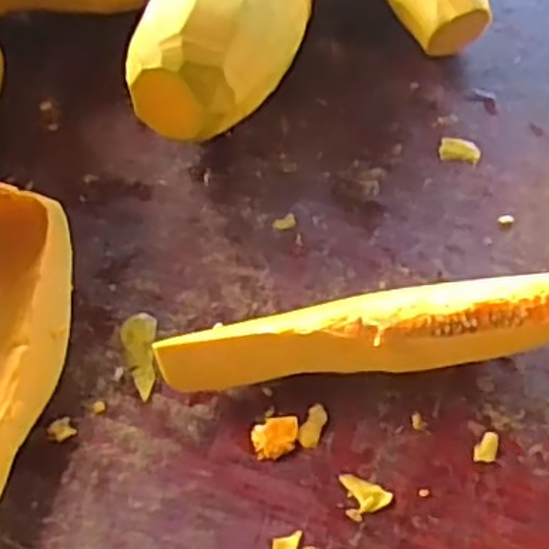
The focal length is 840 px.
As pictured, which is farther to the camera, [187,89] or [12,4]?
[12,4]

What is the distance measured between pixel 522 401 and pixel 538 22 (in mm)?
396

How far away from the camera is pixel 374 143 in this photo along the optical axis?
2.382 feet

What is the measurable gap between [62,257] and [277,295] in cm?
16.6

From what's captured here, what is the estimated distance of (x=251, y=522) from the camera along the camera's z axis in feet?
1.841

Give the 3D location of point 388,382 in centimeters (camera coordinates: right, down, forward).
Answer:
(8.3, 7.9, 60.7)

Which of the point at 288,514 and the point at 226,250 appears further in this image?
the point at 226,250

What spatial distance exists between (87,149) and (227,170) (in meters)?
0.122

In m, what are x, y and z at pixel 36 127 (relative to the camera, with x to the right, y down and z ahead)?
(-0.204, -0.126, 0.721)

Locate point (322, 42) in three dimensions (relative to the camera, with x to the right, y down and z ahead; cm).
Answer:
(5.0, -24.1, 87.5)

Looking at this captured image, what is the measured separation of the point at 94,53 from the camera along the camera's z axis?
29.80 inches

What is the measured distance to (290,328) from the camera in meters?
0.586

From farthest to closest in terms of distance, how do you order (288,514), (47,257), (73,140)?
(73,140)
(47,257)
(288,514)

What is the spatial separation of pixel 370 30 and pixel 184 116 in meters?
0.325

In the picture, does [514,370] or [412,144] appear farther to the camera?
[412,144]

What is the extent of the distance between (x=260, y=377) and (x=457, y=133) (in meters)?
0.300

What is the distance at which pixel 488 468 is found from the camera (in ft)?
1.892

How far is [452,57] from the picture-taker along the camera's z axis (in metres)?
0.777

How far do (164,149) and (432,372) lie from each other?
0.971 feet

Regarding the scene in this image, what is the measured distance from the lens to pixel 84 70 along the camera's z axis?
752mm

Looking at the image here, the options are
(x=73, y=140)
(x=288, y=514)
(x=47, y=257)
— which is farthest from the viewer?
(x=73, y=140)

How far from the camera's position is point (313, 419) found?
597 mm

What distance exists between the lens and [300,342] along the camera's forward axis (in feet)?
1.909
